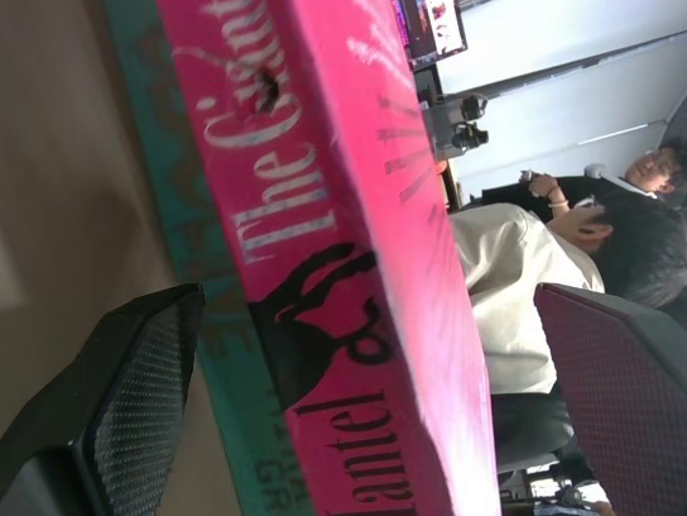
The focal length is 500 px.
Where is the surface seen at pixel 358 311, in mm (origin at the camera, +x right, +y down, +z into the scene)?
(2, 9, 82)

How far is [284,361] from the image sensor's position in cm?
8.8

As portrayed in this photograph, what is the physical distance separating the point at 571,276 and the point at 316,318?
900mm

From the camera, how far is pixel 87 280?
0.313ft

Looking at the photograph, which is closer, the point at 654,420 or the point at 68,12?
the point at 654,420

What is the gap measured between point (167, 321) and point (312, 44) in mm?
50

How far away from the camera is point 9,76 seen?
92 mm

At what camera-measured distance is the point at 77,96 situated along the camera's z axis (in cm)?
10.6

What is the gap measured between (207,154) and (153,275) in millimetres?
42

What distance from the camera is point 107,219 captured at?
0.105m

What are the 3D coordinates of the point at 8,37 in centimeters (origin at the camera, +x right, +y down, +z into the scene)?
(-6.5, -4.3, 9.3)

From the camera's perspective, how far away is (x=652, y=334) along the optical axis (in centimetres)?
7.0

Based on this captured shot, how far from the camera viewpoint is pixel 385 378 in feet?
0.277

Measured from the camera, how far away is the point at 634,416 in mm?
70

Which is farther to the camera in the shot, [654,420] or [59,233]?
[59,233]

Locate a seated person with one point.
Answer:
[628, 210]

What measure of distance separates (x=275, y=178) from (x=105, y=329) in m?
0.036
